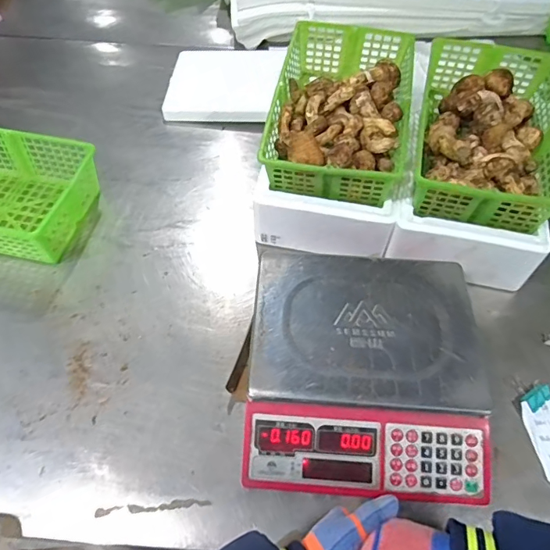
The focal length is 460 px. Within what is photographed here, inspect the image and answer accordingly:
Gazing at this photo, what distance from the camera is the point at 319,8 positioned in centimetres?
104.3

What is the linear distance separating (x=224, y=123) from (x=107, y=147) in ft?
0.82

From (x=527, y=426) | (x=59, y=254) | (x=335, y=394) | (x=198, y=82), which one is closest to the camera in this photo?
(x=335, y=394)

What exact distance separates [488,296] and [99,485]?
25.33 inches

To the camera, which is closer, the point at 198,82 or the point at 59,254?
the point at 59,254

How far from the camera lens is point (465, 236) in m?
0.68

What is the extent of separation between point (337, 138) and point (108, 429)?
0.54 metres

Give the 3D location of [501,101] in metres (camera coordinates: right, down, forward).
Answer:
(0.379, -0.290, 0.754)

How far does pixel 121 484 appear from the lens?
0.61 meters

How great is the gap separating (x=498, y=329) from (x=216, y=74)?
31.12 inches

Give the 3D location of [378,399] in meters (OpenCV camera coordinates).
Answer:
(0.124, 0.148, 0.560)

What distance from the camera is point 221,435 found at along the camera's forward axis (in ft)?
2.06

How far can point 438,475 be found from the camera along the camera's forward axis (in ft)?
1.86

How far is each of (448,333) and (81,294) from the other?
0.56 m

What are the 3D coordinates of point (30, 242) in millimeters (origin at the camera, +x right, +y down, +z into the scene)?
(-380, -51, 710)

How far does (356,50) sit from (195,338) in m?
0.59

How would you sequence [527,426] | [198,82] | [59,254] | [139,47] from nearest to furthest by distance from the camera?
[527,426] → [59,254] → [198,82] → [139,47]

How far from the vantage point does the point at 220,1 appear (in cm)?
122.1

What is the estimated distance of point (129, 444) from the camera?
2.068ft

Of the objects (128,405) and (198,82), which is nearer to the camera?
(128,405)

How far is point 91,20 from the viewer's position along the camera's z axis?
1.27 m

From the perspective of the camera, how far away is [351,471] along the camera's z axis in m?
0.57

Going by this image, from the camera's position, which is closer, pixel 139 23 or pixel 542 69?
pixel 542 69
